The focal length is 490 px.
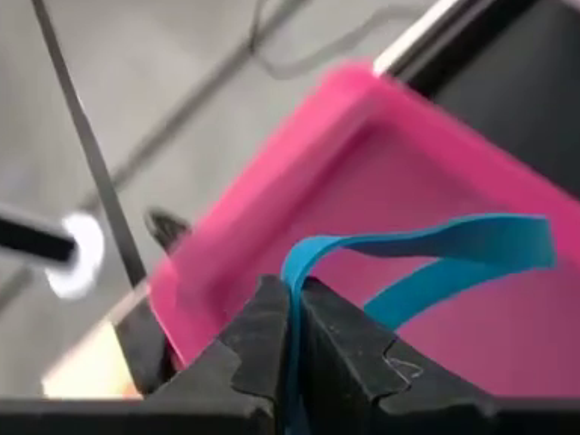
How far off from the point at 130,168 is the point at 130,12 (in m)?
0.773

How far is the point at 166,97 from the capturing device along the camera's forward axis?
1.764m

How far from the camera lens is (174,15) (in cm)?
188.7

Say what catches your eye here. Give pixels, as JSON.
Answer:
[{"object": "blue rubber band", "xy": [441, 262]}]

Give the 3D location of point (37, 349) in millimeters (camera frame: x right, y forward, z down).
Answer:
(-901, 1666, 470)

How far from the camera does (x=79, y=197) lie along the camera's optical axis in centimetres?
182.1

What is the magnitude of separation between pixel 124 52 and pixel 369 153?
6.363ft

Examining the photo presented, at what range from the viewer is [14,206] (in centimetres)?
203.0

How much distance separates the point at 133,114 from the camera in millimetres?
1828

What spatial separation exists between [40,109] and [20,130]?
14.8 cm

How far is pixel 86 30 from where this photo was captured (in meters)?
2.175

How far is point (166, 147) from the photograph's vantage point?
5.516 ft

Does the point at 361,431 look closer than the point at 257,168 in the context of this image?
Yes

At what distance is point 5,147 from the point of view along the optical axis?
2.213 meters

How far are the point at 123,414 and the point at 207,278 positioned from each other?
29.0 cm

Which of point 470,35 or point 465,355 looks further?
point 470,35

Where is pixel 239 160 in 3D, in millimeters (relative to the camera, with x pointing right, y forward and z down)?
(-159, 1503, -175)

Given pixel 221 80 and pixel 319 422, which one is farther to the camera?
pixel 221 80
